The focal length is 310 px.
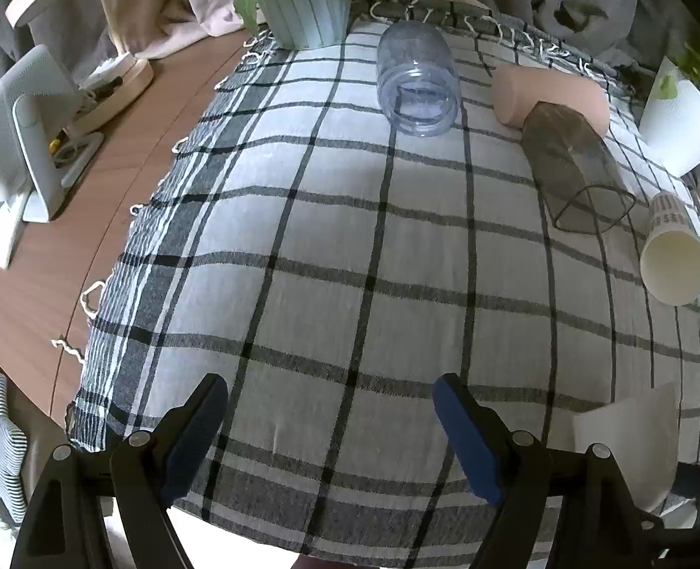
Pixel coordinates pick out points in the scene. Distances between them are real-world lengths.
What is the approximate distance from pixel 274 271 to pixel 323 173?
8.2 centimetres

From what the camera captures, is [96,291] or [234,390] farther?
[96,291]

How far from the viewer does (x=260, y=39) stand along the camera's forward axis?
32.0cm

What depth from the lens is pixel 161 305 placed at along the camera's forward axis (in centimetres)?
17.2

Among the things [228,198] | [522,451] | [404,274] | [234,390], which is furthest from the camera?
[228,198]

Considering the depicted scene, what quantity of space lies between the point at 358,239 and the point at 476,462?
142mm

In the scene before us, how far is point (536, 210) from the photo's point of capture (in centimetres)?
19.5

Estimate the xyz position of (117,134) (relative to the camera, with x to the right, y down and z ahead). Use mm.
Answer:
(-294, -200, 272)

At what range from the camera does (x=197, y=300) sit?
173 mm

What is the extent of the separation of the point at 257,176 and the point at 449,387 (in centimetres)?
19.1

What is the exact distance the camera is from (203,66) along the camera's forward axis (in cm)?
32.3

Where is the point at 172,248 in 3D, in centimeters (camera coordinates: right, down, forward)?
(-12.5, -2.7, 18.9)

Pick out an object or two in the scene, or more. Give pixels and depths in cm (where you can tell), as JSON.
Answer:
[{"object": "cloth", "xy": [334, 256], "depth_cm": 18.2}, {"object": "clear bluish jar", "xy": [416, 80]}, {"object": "white pot", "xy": [681, 123]}, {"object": "plant pot", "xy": [307, 3]}, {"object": "paper cup", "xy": [673, 252]}, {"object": "pink cup", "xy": [553, 94], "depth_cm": 17.9}]

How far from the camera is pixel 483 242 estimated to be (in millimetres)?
184

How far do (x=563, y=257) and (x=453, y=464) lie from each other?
0.514 ft

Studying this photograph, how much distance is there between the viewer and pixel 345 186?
0.203m

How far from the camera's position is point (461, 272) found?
0.176 metres

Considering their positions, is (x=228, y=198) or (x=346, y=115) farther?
(x=346, y=115)
